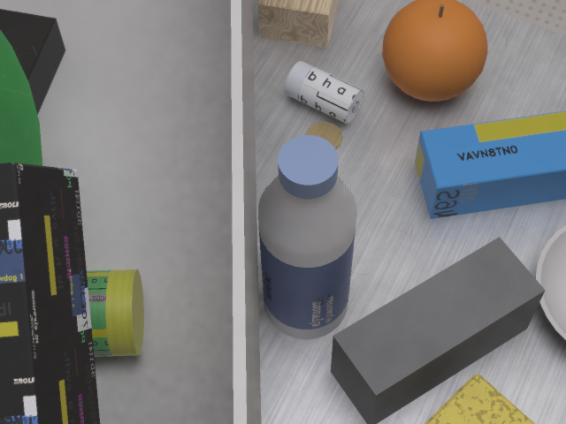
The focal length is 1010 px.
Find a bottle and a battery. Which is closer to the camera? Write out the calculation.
Bottle: pixel (307, 240), depth ≈ 52.4 cm
Battery: pixel (324, 92), depth ≈ 69.3 cm
Depths: 52.4 < 69.3
Closer to the camera: bottle
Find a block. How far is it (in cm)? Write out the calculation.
Pixel: (434, 330)
Endpoints: (342, 387), (528, 270)
Span in pixels = √((528 - 342)² + (387 - 270)²) = 220 px
Physical span ≈ 12.8 cm
Distance from the camera = focal length × physical span / span in pixels = 1010 × 12.8 / 220 = 58.8 cm
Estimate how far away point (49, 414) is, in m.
0.312
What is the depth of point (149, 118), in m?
0.708
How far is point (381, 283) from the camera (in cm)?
64.3
